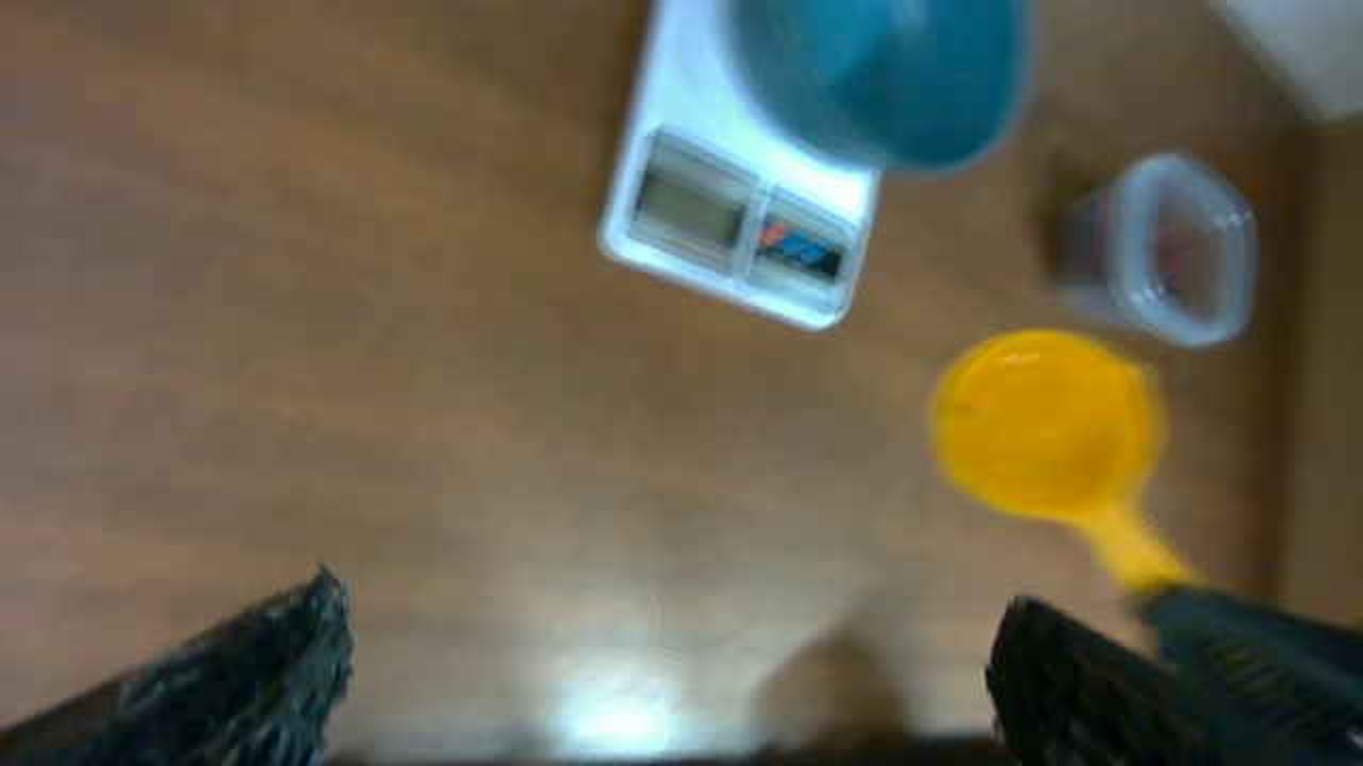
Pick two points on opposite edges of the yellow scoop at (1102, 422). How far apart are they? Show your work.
Real size: about 5.8 cm
Edge pixels: (1046, 518), (1136, 366)
Apparent size = sqrt((1136 - 1046)^2 + (518 - 366)^2) = 177 px
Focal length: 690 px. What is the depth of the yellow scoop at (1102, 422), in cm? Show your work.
Depth = focal length * real size / apparent size = 690 * 5.8 / 177 = 22.6 cm
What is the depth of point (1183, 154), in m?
0.658
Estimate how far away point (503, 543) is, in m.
0.323
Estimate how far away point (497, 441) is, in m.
0.321
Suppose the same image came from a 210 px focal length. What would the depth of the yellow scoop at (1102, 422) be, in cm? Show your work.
Depth = focal length * real size / apparent size = 210 * 5.8 / 177 = 6.9 cm
